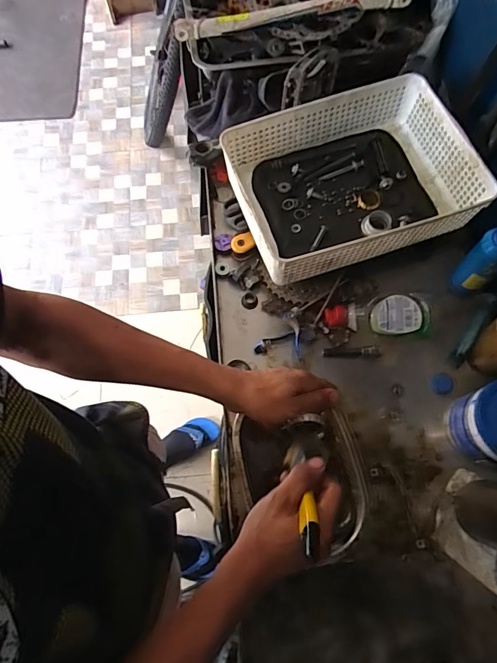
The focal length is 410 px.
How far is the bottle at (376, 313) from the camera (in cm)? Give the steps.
Opposite edges: (322, 316), (430, 316)
Physical size: about 16.0 cm
Size in the image = 430 - 322 = 108 px
Depth = focal length * physical size / size in the image = 410 * 16.0 / 108 = 60.7 cm
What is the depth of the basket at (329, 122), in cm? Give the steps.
Opposite edges: (241, 211), (469, 139)
Physical size: about 36.1 cm
Size in the image = sqrt((469 - 241)^2 + (211 - 139)^2) = 239 px
Depth = focal length * physical size / size in the image = 410 * 36.1 / 239 = 61.9 cm
